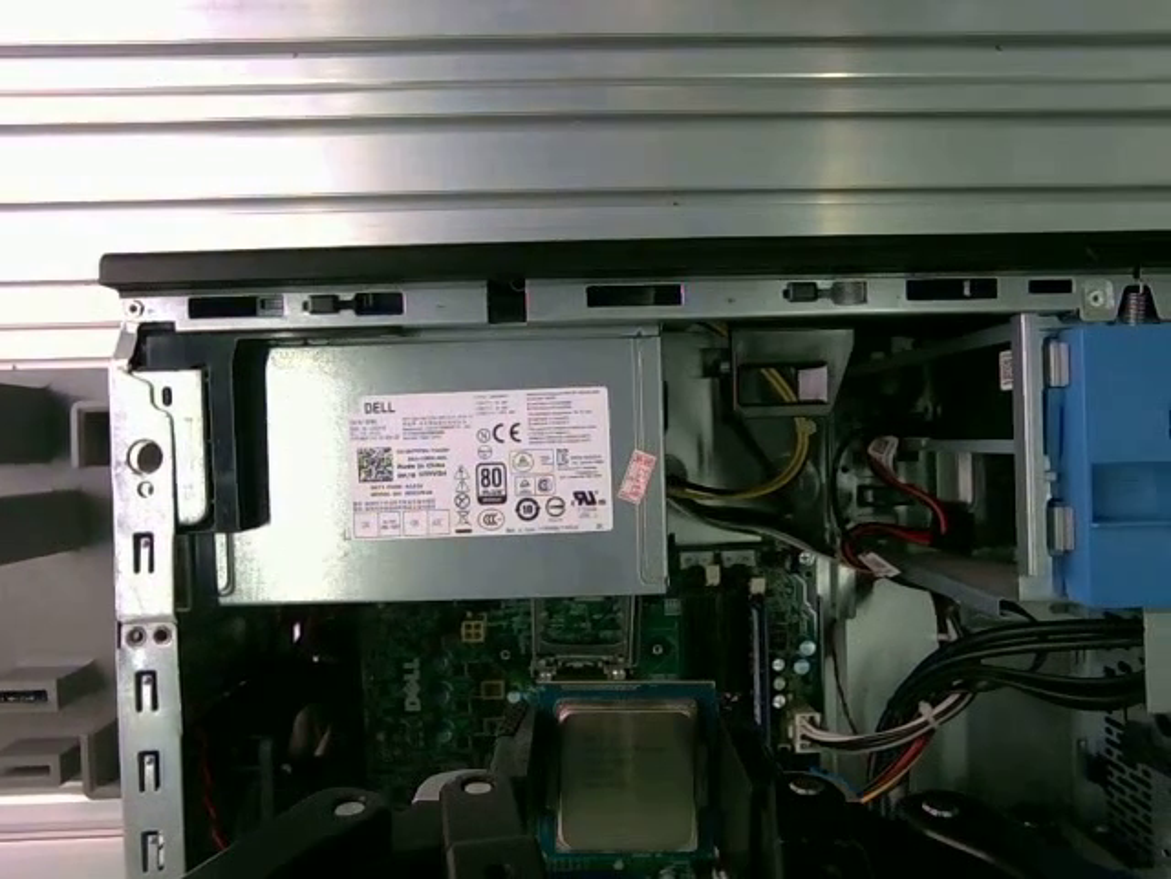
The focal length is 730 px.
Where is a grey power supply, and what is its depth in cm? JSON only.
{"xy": [440, 467], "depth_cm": 21.3}
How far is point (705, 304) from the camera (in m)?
0.20
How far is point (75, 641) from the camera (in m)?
0.36
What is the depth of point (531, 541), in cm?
21.4
